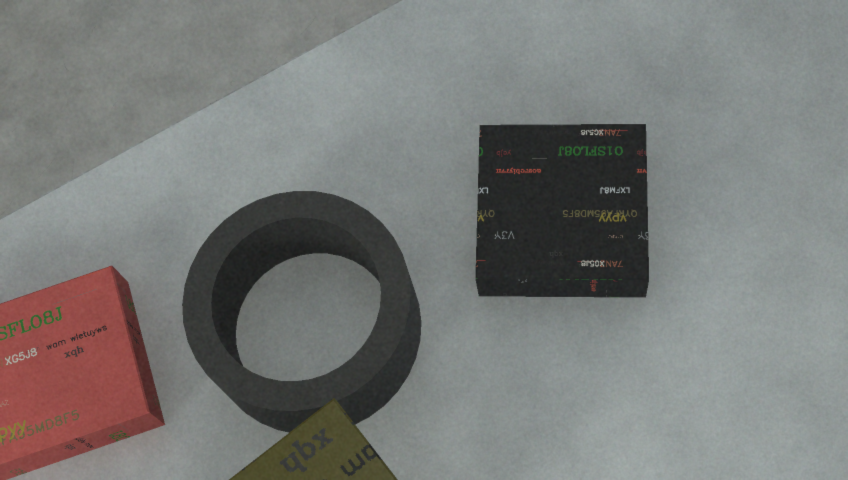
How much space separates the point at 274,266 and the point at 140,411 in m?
0.097

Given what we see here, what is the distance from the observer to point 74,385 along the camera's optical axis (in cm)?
61.0

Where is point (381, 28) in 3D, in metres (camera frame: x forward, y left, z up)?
(0.690, 0.022, 0.109)

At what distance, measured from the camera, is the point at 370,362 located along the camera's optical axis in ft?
1.897

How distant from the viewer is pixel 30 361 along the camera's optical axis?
617 mm

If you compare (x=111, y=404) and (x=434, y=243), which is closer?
(x=111, y=404)

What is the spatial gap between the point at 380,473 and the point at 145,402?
0.674ft

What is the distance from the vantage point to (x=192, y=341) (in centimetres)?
59.0

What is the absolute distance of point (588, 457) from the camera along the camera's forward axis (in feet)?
1.978

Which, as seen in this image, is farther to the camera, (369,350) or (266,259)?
(266,259)

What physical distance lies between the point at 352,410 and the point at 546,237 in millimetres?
118

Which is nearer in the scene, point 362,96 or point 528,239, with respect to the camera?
point 528,239

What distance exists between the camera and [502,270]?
0.609 meters

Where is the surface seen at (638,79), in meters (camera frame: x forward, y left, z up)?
(0.665, -0.107, 0.080)

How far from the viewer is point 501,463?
0.606 m

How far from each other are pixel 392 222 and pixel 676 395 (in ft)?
0.519

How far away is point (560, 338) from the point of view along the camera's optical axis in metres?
0.623
